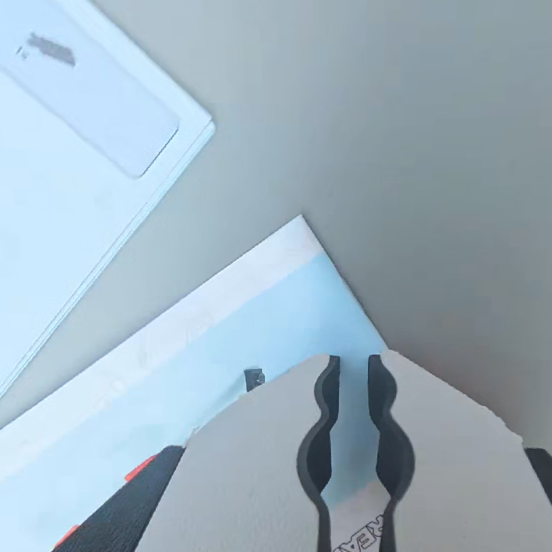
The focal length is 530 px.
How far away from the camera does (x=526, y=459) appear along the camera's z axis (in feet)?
0.27

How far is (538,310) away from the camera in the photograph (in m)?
0.15

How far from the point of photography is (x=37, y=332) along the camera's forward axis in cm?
13.5

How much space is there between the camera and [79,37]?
135 mm

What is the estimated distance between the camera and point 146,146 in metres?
0.14

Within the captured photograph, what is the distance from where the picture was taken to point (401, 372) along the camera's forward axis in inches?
4.38

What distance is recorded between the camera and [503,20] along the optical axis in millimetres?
145

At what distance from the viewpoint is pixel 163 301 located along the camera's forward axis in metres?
0.14

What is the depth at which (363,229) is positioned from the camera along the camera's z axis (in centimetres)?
14.3
